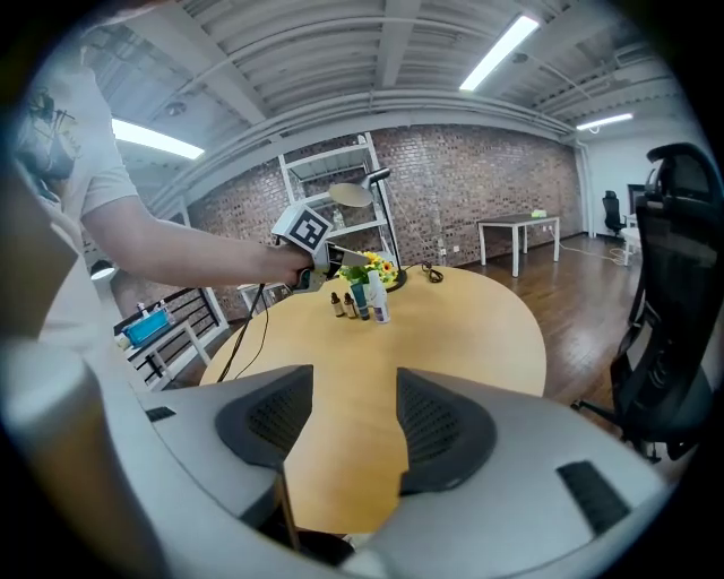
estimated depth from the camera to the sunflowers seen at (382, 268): 18.4 inches
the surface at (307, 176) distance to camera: 82.0 inches
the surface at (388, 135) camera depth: 78.8 inches
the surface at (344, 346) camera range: 15.6 inches
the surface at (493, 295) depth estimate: 16.2 inches
